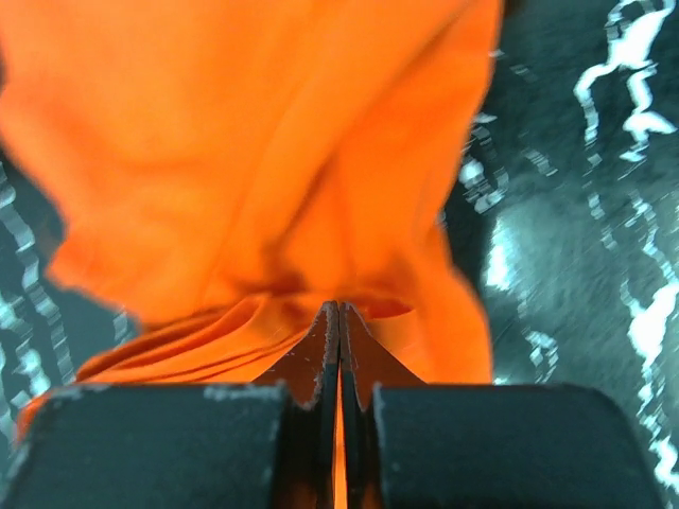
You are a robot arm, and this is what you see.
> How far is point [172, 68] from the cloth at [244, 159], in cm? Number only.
4.4
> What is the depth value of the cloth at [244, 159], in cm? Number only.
16.5
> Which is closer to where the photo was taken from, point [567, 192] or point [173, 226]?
point [567, 192]
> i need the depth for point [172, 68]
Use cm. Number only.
15.9
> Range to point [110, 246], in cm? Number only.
18.3
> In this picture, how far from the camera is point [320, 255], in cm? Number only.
16.8
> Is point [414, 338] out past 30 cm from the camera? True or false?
False
